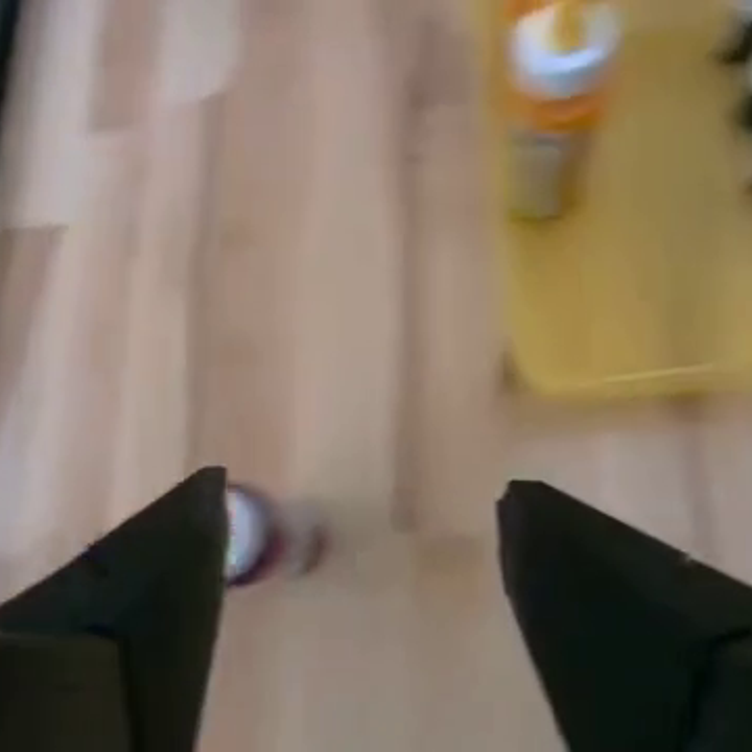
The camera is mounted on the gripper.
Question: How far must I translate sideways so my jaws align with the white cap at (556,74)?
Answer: 67 millimeters right

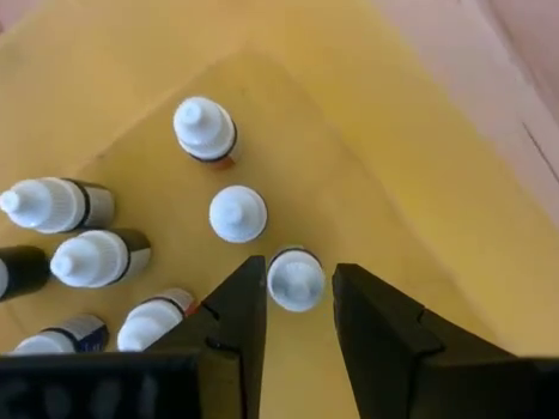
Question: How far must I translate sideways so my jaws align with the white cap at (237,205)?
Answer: 19 millimeters left

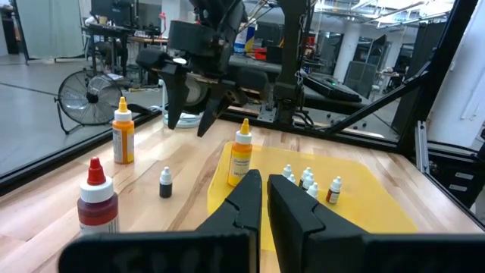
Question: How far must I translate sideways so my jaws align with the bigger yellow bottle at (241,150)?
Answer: 17 millimeters left

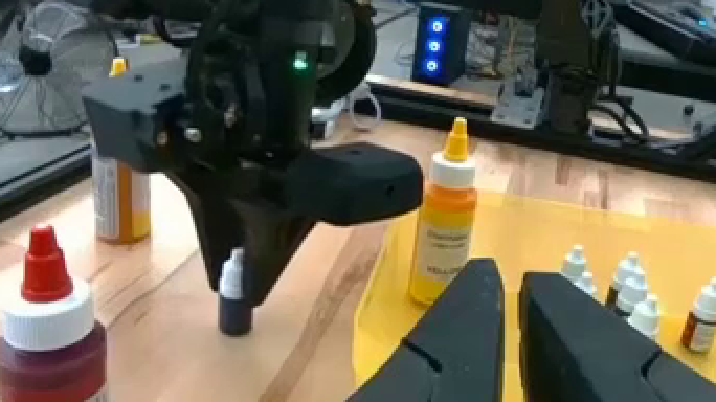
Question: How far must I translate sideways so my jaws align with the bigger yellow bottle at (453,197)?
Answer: 13 millimeters left

